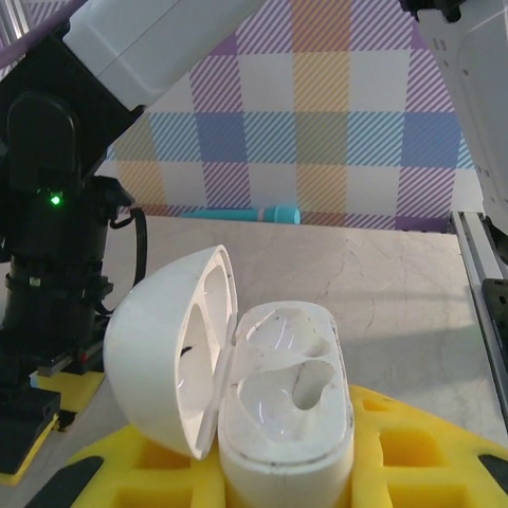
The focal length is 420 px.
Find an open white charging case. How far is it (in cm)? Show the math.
Pixel: (283, 402)
Endpoints: (125, 298), (353, 451)
Size in the image = √((353 − 125)² + (451 − 298)²) = 275 px
Actual size ≈ 4.2 cm
Depth = focal length × actual size / size in the image = 420 × 4.2 / 275 = 6.4 cm
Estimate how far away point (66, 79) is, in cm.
21.6
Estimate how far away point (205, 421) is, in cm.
6.4
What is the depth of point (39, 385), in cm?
33.1
